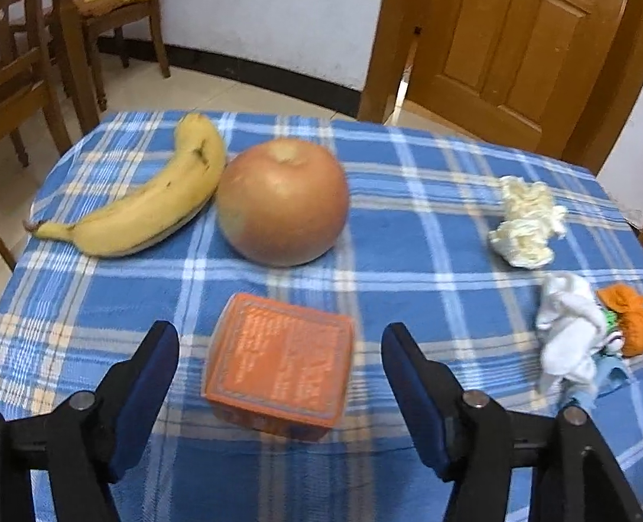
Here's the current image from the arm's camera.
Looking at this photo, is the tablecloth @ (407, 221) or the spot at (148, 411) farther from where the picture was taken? The tablecloth @ (407, 221), by depth.
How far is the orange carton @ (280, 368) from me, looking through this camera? It's about 123 millimetres away.
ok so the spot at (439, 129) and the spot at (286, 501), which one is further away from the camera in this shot My answer is the spot at (439, 129).
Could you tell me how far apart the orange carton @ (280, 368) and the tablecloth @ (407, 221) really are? That's roughly 157 millimetres.
